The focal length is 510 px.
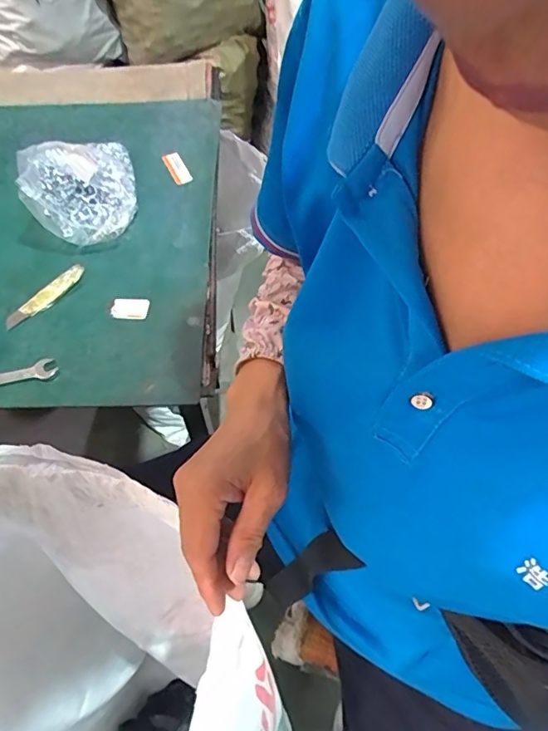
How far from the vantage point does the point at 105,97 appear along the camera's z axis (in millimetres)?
885

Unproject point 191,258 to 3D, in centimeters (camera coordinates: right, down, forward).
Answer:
(-10.6, -13.7, 65.4)

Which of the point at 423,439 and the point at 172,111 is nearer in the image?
the point at 423,439

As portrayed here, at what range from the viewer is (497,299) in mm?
186

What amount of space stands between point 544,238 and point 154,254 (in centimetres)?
56.9

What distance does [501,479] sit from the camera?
22.6 cm

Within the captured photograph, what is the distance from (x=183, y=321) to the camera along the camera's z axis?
1.965 feet

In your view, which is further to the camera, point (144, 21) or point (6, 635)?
point (144, 21)

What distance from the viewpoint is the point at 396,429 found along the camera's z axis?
258 millimetres

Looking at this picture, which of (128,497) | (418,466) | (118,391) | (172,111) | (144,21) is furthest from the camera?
(144,21)

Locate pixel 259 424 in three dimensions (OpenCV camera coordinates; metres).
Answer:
(-0.010, 0.040, 0.346)

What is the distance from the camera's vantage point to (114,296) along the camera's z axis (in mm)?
630

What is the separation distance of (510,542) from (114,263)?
0.574 m

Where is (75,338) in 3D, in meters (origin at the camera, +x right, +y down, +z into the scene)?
(-0.232, -0.032, 0.597)

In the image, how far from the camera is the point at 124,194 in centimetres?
70.7

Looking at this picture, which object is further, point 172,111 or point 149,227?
point 172,111

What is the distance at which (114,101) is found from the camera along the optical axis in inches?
34.75

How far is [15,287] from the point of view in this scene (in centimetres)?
63.8

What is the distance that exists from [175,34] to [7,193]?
767 millimetres

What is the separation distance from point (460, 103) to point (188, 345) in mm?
436

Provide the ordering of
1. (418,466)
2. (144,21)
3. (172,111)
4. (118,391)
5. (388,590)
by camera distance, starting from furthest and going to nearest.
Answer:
(144,21), (172,111), (118,391), (388,590), (418,466)

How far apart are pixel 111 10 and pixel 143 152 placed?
726mm

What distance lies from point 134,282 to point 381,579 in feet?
1.480
